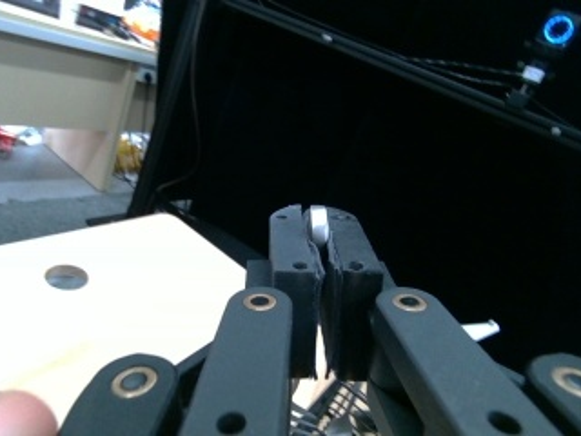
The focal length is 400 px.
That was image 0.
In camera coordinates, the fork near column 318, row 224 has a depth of ten centimetres.
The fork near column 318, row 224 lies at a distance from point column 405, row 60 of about one hundred twelve centimetres.
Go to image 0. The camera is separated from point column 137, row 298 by forty-nine centimetres.
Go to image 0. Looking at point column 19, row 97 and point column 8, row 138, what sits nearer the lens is point column 19, row 97.
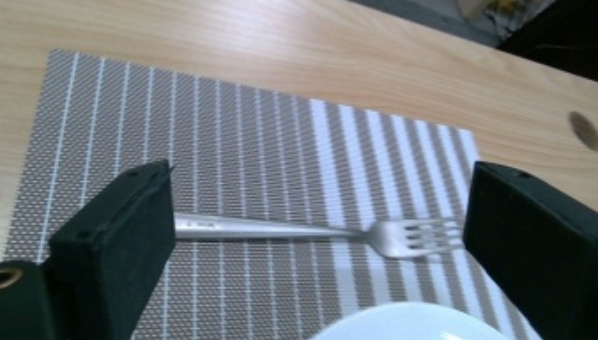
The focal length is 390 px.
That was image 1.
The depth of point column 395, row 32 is thirty-four centimetres.
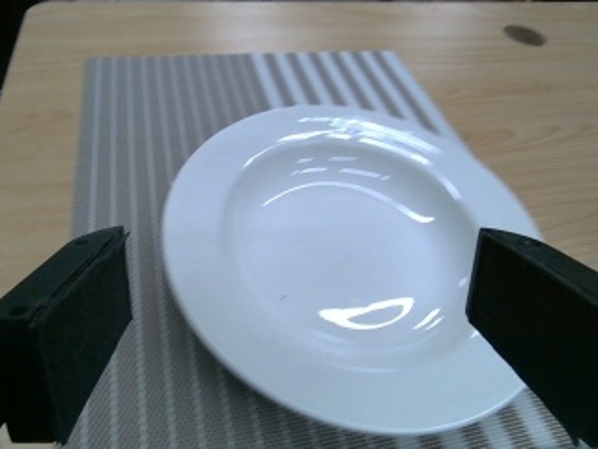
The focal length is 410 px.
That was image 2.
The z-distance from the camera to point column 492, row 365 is nineteen centimetres.
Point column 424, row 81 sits forty centimetres from the camera.
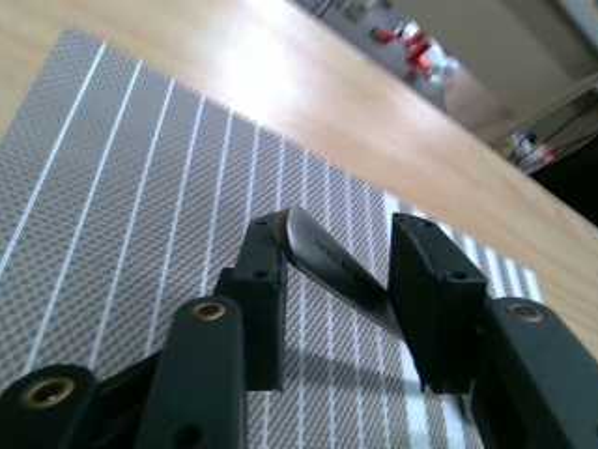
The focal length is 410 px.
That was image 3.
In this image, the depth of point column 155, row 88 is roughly fifteen centimetres.
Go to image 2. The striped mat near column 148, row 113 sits thirty-one centimetres from the camera.
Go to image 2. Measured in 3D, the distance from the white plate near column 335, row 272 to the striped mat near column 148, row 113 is twenty centimetres.
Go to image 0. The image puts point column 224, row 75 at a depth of one hundred forty-six centimetres.
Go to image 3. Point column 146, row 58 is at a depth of sixteen centimetres.
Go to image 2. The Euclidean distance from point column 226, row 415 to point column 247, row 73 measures twenty-nine centimetres.
